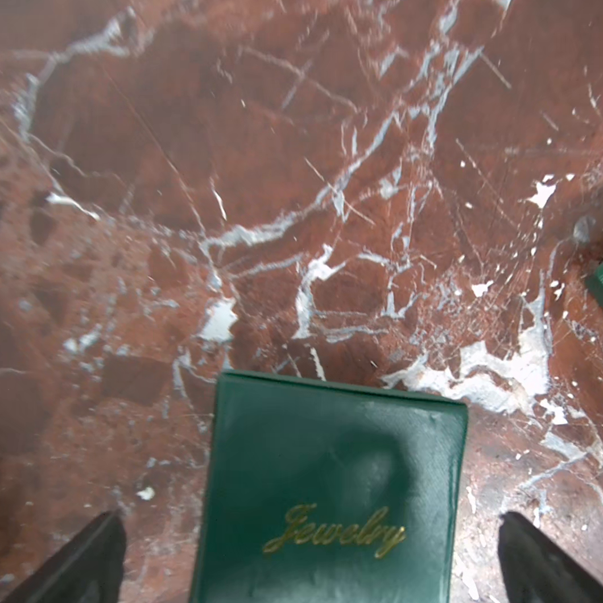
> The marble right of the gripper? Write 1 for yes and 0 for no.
0
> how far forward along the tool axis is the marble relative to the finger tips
Approximately 5 in.
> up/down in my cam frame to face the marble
Shift up.
